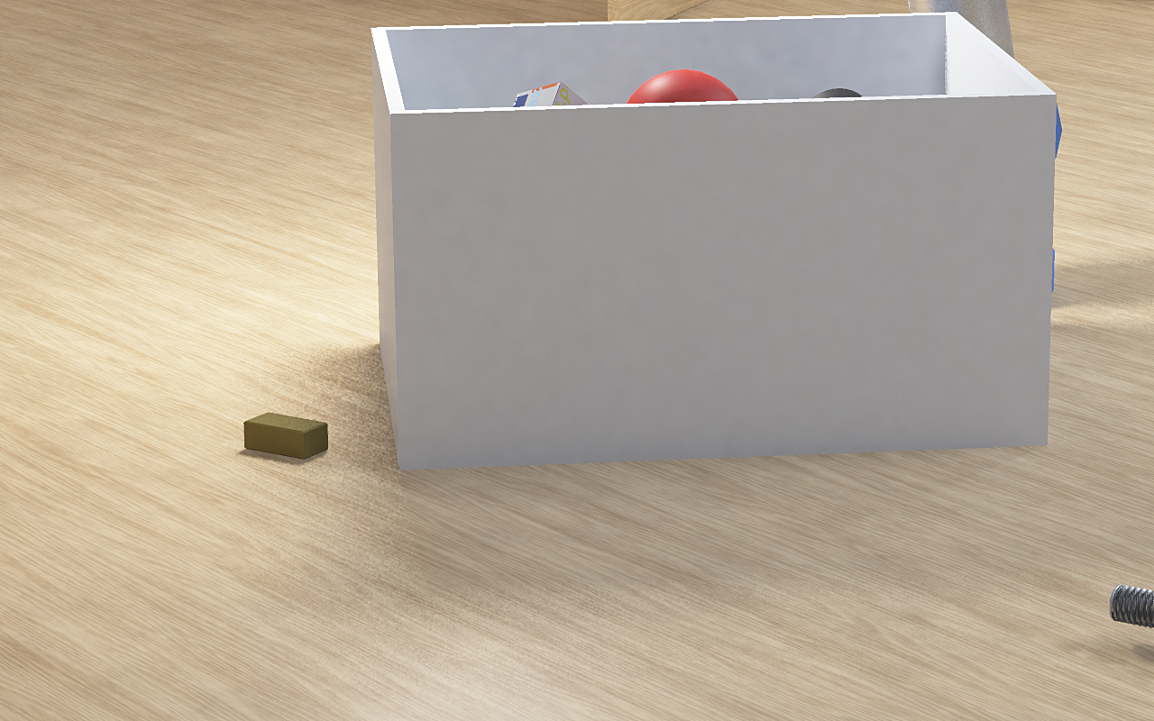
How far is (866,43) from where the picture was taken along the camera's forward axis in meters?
2.35

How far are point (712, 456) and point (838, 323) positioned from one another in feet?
0.37

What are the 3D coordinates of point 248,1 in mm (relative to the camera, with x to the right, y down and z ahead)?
(-361, -395, 3789)

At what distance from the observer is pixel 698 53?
2.34 metres

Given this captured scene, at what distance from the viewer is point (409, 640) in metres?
1.80

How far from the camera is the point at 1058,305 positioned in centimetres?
245.9

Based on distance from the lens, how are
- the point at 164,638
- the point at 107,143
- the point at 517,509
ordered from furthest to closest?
the point at 107,143
the point at 517,509
the point at 164,638

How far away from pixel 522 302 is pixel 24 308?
0.55m

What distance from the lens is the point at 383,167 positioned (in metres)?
2.18

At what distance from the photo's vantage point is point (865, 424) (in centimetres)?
211.3

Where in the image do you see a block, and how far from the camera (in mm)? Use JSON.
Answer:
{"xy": [286, 435], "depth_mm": 2118}

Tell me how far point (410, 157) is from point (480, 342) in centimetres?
12.1

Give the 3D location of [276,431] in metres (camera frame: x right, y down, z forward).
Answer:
(-0.185, 0.044, 2.121)

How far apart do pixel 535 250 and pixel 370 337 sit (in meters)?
0.35

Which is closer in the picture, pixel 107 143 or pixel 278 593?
pixel 278 593

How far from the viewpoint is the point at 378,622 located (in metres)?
1.83

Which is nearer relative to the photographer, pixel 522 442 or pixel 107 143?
pixel 522 442

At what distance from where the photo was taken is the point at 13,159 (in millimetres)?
2990
